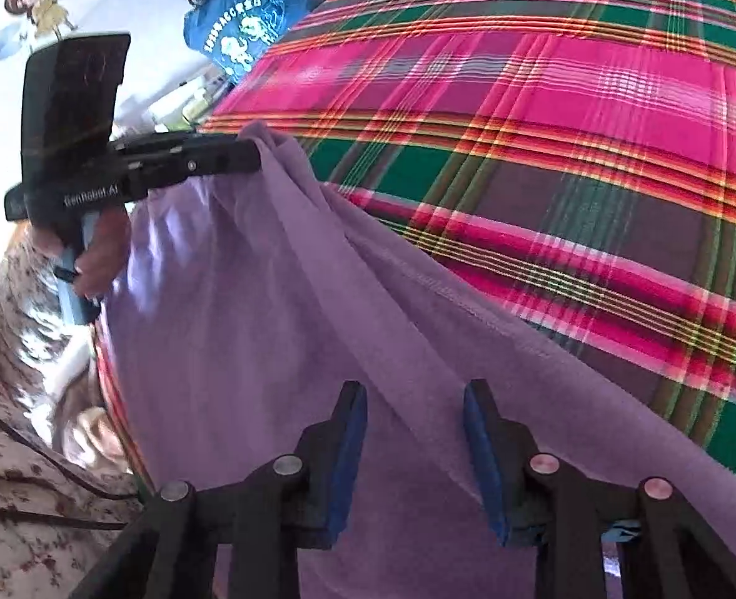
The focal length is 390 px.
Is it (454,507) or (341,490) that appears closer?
(341,490)

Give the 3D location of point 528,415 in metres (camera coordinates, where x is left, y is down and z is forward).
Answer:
(-0.053, 0.040, 0.117)

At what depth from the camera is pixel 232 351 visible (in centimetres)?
19.6

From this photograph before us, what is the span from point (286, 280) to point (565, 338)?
13.2 centimetres

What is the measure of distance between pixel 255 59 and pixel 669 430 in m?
0.920

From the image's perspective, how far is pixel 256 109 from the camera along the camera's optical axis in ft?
1.192

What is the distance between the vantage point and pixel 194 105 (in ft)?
2.688

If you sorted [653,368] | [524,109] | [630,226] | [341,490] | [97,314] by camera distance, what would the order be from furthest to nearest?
[97,314], [524,109], [630,226], [653,368], [341,490]

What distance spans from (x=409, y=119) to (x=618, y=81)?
136 millimetres

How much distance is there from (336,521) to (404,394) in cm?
6.5

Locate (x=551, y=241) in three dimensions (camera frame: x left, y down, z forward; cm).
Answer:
(-7.9, -2.5, 15.2)

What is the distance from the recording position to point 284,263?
194 millimetres

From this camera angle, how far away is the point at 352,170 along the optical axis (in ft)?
0.771

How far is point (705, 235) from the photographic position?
113 millimetres

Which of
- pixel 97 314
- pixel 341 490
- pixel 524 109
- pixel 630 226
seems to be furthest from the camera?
pixel 97 314

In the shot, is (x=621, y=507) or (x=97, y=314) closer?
(x=621, y=507)

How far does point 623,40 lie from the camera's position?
0.559 feet

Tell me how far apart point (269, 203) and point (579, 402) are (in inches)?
7.07

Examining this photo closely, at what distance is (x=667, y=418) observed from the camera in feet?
0.331

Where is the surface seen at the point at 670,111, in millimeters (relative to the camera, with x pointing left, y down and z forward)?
(-158, -101, 139)

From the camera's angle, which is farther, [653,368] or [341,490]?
[653,368]

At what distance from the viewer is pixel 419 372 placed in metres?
0.132

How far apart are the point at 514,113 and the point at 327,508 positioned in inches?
8.34
